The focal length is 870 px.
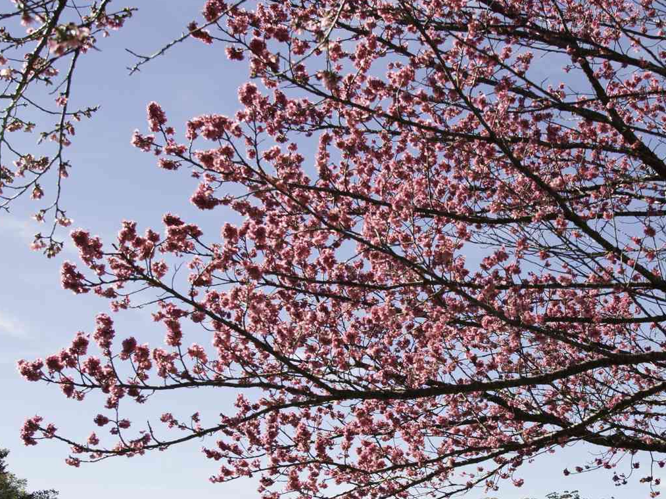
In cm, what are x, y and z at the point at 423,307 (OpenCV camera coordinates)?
(76, 49, 724)

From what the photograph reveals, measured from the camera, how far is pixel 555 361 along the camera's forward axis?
7.73 metres

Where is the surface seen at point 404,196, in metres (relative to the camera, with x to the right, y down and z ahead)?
(0.60, -0.44, 7.17)

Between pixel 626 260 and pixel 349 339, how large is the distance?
8.24 feet

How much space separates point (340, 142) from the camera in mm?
7377

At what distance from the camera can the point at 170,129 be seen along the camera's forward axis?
6628 mm

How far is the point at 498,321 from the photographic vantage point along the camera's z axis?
6.71 m

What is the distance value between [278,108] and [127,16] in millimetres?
1677

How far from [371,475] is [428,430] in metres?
0.62

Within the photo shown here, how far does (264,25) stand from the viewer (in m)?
6.85

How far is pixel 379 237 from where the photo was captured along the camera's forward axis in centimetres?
736

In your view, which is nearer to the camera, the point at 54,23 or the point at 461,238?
the point at 54,23

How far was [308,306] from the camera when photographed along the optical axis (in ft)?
25.5

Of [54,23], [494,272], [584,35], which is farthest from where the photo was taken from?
[494,272]

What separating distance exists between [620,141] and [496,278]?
1603mm

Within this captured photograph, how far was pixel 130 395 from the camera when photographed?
6.47m

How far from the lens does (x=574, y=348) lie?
22.3ft

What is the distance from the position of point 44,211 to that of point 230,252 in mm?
1632

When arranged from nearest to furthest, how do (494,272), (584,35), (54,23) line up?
1. (54,23)
2. (584,35)
3. (494,272)

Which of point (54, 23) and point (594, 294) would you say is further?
point (594, 294)

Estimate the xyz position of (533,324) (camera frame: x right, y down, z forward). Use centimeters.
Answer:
(167, 62, 712)

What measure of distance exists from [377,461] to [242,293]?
2019 mm
